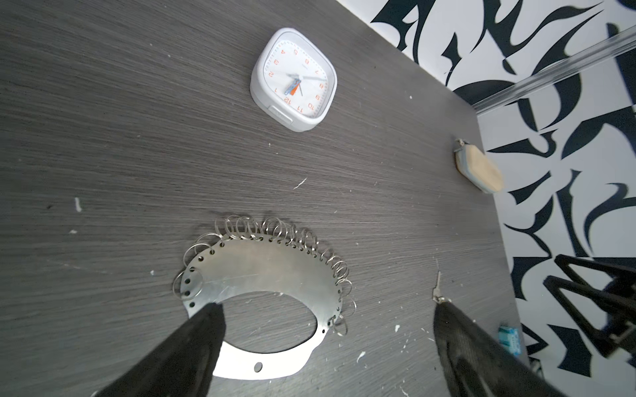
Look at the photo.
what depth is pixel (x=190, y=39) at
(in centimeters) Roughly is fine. Roughly 23 centimeters.
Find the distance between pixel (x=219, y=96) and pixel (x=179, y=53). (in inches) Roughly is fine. Roughly 2 inches.
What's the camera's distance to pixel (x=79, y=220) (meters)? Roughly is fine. Roughly 0.16 meters.
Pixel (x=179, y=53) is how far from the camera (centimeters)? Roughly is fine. Roughly 22 centimeters.
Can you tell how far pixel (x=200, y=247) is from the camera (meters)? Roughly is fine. Roughly 0.20 meters.
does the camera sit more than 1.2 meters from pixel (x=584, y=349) No.
